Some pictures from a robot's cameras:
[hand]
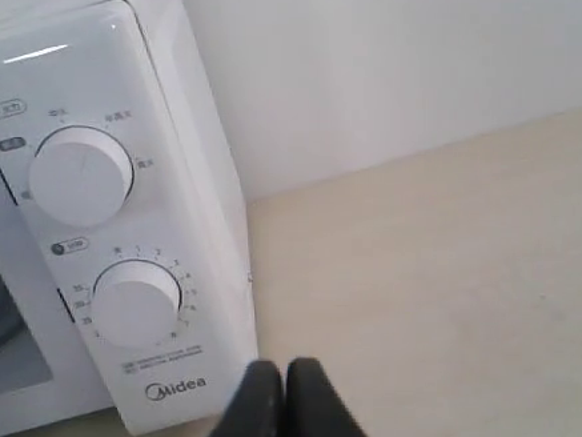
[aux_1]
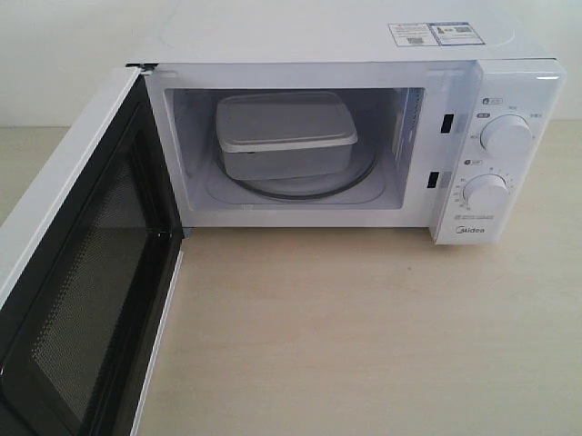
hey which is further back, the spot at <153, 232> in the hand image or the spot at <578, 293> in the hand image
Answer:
The spot at <578, 293> in the hand image
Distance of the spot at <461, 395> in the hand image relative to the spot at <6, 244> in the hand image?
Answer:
269 mm
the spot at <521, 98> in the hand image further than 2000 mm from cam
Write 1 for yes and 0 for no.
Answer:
0
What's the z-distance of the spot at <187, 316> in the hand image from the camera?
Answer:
365 mm
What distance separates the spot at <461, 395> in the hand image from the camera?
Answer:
391 mm
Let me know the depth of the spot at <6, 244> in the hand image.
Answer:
336 mm
